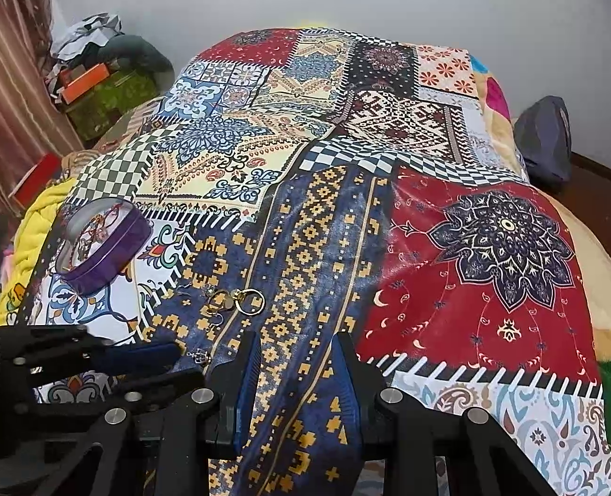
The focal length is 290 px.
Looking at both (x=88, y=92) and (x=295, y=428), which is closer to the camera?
(x=295, y=428)

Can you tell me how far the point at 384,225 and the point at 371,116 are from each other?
1.123 ft

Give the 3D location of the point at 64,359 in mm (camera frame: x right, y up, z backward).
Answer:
(-140, -62, -115)

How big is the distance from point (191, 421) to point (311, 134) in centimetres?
33.2

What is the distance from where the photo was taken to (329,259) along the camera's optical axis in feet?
0.654

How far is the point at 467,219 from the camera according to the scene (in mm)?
185

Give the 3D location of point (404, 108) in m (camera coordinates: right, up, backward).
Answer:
(0.179, 0.252, -0.457)

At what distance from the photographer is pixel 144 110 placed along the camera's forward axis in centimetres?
93.1

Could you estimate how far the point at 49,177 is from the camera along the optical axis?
0.859 metres

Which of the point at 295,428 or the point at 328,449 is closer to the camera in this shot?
the point at 328,449

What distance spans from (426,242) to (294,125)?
9.59 inches

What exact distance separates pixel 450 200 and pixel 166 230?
24.7 cm

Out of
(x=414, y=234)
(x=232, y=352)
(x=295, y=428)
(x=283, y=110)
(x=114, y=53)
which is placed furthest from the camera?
(x=114, y=53)

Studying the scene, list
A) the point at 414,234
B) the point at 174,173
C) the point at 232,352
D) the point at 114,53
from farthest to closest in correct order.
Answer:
the point at 114,53
the point at 174,173
the point at 414,234
the point at 232,352

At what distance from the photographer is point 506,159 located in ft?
1.270

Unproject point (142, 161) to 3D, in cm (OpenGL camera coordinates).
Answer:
(-18.9, 10.6, -29.3)

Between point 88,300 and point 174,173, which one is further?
point 174,173

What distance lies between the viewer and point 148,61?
1.232 metres

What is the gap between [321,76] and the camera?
52.2 centimetres

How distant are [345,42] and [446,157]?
16.91 inches

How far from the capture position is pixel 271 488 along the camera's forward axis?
10.4 centimetres

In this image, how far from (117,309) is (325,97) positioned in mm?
495

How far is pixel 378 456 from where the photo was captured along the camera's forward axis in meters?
0.062
